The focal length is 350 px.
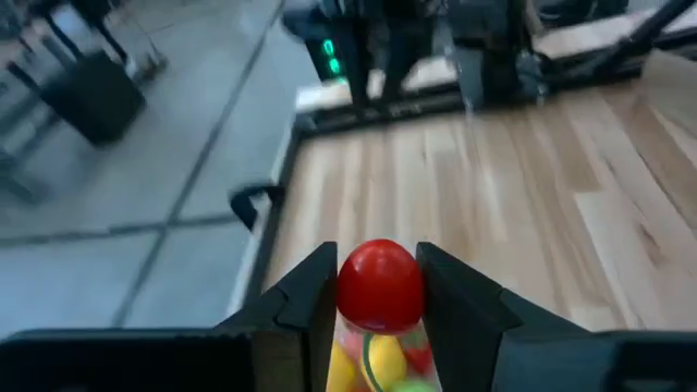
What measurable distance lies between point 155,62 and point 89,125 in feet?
4.10

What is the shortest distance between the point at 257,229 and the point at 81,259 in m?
2.14

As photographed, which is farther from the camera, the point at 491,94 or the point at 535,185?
the point at 491,94

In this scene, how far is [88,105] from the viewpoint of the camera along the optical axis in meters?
2.67

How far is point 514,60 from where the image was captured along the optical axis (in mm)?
527

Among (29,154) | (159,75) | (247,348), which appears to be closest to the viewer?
(247,348)

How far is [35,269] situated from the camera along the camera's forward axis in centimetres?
214.1

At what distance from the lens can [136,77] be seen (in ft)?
11.54

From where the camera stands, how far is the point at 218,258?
68.42 inches

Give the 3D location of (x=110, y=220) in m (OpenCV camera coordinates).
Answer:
(-1.541, 0.133, 2.238)

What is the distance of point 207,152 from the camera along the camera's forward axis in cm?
241.9

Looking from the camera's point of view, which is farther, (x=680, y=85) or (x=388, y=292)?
(x=680, y=85)

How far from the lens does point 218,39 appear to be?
386.8 centimetres

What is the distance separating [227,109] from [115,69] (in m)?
1.10

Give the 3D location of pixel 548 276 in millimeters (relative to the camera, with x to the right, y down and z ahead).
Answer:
(211, 82, 376)

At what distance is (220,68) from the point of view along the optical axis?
131.26 inches

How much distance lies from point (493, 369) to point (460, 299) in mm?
15

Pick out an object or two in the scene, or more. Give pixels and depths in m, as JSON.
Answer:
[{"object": "round red fruit", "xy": [380, 285], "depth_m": 0.088}]
